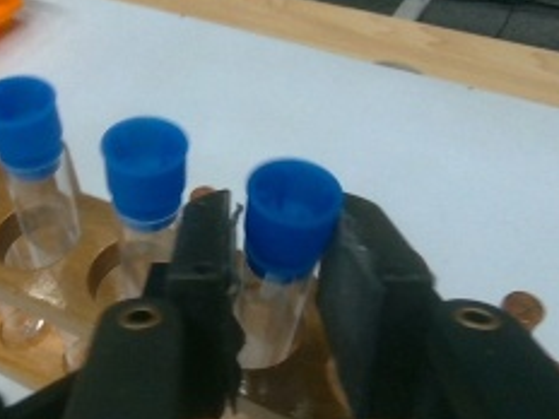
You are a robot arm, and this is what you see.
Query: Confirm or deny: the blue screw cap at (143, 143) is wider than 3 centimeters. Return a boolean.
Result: false
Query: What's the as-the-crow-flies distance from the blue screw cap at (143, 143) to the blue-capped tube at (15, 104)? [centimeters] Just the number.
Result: 3
